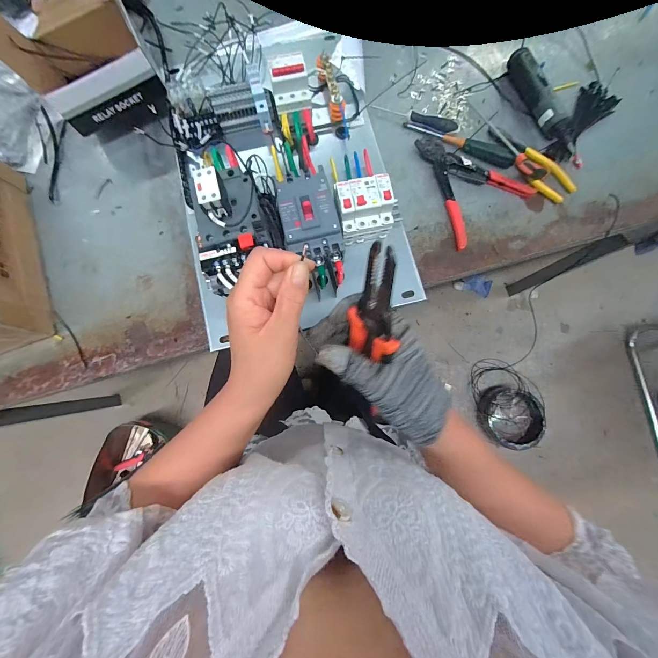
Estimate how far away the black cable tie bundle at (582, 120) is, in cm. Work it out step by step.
Edges: (604, 87), (558, 162)
Physical size across the line of sight: about 14.7 cm
Size in the image = sqrt((604 - 558)^2 + (162 - 87)^2) = 88 px
Focal length: about 300 px
Depth = focal length * physical size / size in the image = 300 * 14.7 / 88 = 50.1 cm
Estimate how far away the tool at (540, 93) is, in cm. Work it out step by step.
Edges: (514, 51), (571, 154)
Physical size across the line of sight: about 19.5 cm
Size in the image = sqrt((571 - 514)^2 + (154 - 51)^2) = 118 px
Depth = focal length * physical size / size in the image = 300 * 19.5 / 118 = 49.6 cm
